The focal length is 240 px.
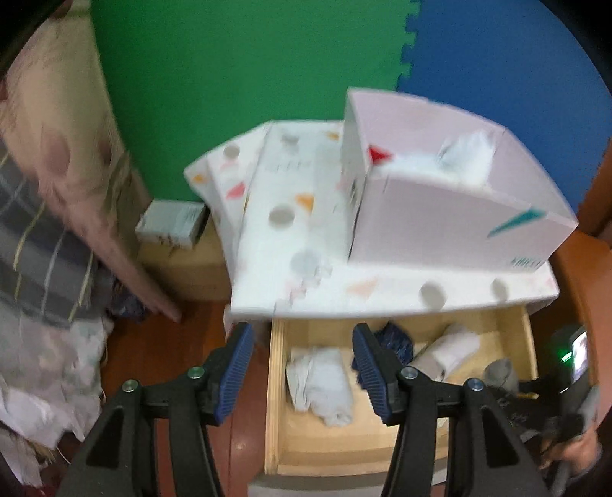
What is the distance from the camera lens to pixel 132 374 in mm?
586

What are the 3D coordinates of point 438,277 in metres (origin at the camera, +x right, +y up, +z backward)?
(0.153, -0.016, -0.231)

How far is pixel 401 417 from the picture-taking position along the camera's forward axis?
0.060m

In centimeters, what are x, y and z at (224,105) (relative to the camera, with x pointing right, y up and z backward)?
(-16.5, 33.5, -39.9)

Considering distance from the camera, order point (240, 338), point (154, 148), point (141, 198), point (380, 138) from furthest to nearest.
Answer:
point (141, 198) > point (154, 148) > point (380, 138) > point (240, 338)

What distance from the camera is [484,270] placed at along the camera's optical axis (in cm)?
22.8

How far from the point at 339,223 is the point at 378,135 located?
184mm

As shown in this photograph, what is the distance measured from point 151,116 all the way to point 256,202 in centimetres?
40.2

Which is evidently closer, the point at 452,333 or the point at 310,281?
the point at 310,281

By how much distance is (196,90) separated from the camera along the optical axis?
359mm

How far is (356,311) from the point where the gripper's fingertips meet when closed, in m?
0.102

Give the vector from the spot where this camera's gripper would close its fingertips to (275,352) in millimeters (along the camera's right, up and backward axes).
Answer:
(-30, -71, -133)

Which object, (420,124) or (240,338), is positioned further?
(420,124)

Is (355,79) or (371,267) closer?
(371,267)

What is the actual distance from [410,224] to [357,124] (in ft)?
0.363

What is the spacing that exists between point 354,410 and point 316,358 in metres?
0.102

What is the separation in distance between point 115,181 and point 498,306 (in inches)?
27.37

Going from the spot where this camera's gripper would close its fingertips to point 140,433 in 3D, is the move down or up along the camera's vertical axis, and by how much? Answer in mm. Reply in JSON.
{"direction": "down", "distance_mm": 18}

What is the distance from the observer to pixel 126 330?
0.670m

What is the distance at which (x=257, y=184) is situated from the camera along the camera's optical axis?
12.33 inches

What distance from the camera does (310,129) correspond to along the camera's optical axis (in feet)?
1.304

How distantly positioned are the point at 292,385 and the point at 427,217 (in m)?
0.252

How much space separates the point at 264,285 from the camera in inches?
9.29

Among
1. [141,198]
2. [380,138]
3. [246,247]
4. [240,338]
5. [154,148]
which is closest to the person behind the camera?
[240,338]

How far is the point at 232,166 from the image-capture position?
15.80 inches

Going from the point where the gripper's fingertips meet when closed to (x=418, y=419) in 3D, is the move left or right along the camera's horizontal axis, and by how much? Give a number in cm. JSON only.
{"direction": "right", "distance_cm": 3.4}

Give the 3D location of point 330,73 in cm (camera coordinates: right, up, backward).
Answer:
(5.6, 36.9, -34.7)
